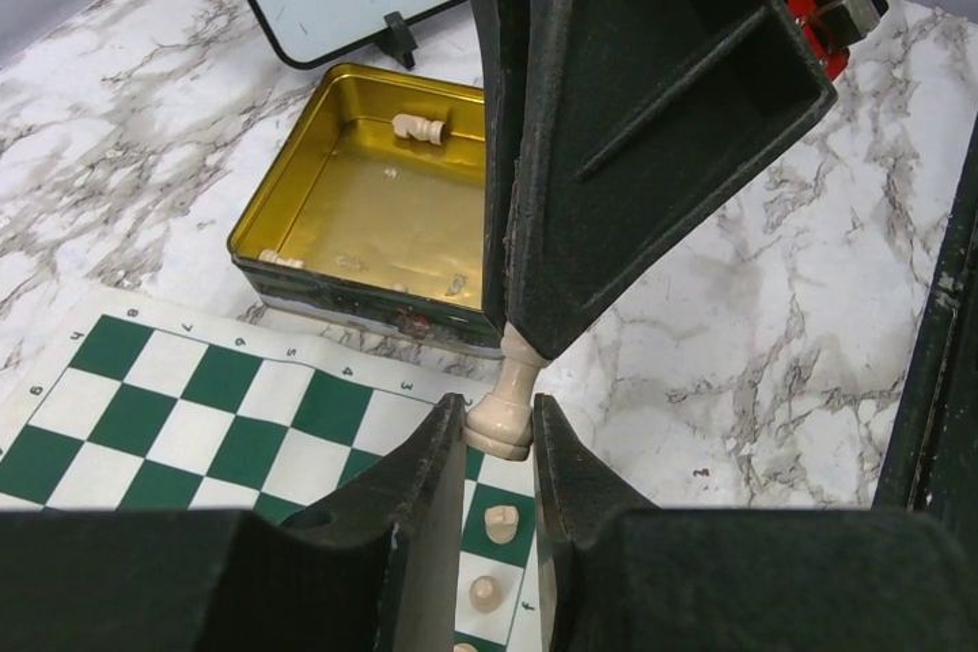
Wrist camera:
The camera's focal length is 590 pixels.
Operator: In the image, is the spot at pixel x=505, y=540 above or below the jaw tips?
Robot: The spot at pixel x=505, y=540 appears below the jaw tips in the image.
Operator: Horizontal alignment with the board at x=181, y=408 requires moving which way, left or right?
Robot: The board at x=181, y=408? left.
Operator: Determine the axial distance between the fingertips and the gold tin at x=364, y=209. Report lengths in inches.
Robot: Close to 9.7 in.
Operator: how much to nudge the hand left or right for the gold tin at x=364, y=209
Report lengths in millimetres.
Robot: 104 mm to the left.
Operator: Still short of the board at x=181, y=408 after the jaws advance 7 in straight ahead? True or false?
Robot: False
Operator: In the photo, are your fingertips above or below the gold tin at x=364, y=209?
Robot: In the photo, the fingertips are below the gold tin at x=364, y=209.
